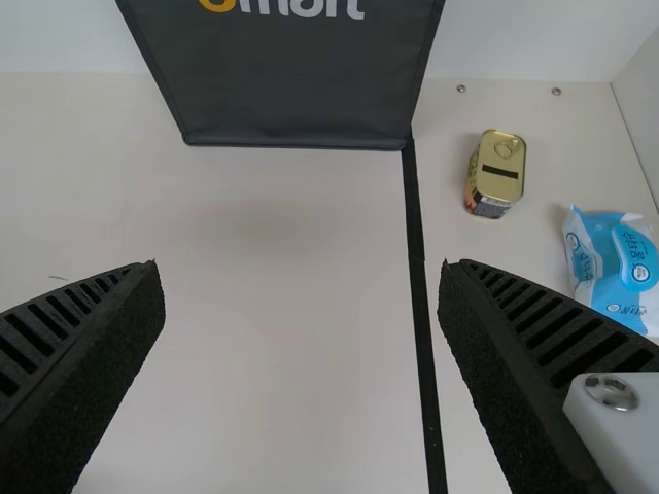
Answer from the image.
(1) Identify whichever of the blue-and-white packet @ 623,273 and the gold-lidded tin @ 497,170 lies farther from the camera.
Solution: the gold-lidded tin
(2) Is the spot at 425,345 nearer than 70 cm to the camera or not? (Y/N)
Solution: Y
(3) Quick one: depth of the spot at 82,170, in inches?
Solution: 20.3 in
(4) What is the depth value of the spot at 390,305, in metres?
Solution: 0.450 m
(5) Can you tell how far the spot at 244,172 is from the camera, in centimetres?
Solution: 51.9 cm
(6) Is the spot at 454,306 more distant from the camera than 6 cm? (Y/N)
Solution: Y
